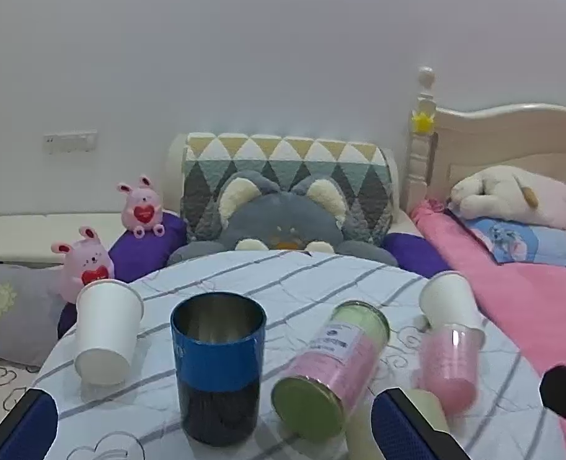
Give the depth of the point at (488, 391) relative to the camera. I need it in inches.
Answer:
Roughly 13.5 inches from the viewpoint.
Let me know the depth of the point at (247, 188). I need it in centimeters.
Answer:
Approximately 109.4 centimeters.
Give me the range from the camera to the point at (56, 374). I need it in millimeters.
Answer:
Its depth is about 308 millimeters.
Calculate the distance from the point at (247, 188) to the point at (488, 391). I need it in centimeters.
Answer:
Somewhere around 86.7 centimeters.
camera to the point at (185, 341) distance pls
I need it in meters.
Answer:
It's roughly 0.232 meters from the lens.
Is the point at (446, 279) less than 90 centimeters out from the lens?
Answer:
yes
